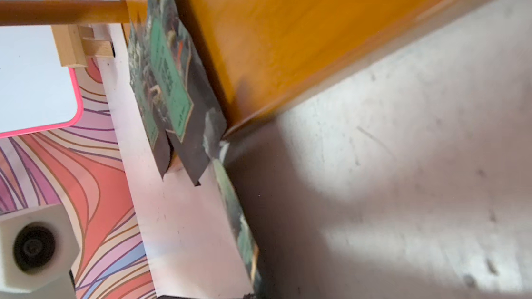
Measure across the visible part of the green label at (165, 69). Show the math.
Physical span: about 5.2 cm
Edges: (151, 27), (186, 127)
Span in the image = sqrt((186 - 151)^2 + (127 - 27)^2) = 106 px
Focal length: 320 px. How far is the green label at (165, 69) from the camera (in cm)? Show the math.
Distance from the camera = focal length * physical span / span in the image = 320 * 5.2 / 106 = 15.7 cm
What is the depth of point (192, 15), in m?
0.14
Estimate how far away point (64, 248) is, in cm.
15.3
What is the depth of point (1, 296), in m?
0.14
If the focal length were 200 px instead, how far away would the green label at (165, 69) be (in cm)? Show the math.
Distance from the camera = focal length * physical span / span in the image = 200 * 5.2 / 106 = 9.8 cm
